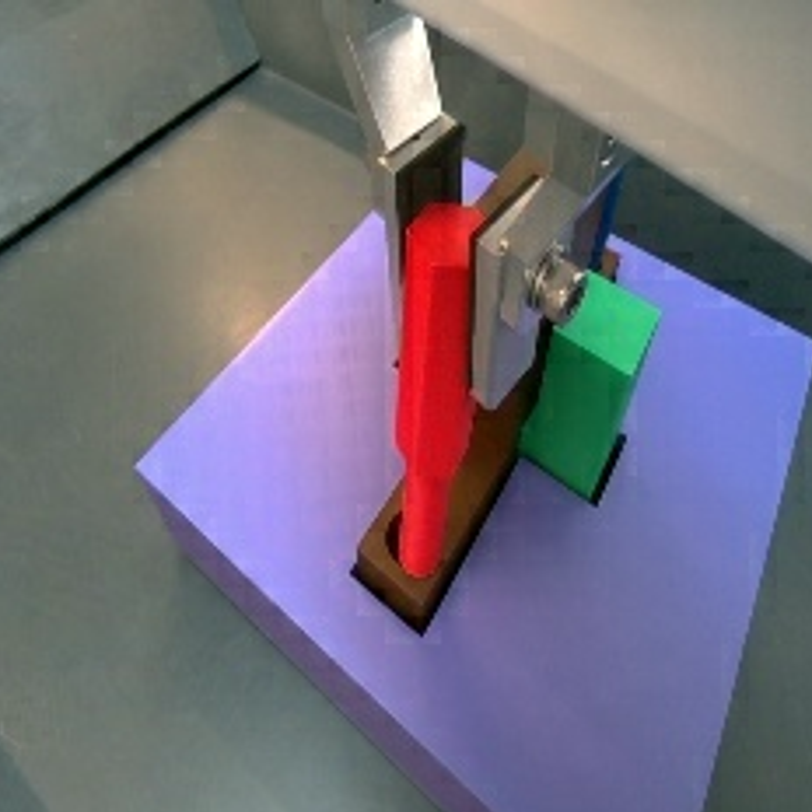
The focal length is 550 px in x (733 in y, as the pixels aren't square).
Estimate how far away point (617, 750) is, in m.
0.18
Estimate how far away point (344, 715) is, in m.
0.24
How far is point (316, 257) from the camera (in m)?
0.37
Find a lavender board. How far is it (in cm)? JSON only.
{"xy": [568, 701], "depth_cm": 18.7}
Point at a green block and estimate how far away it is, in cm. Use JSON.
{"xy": [596, 362], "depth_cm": 18.8}
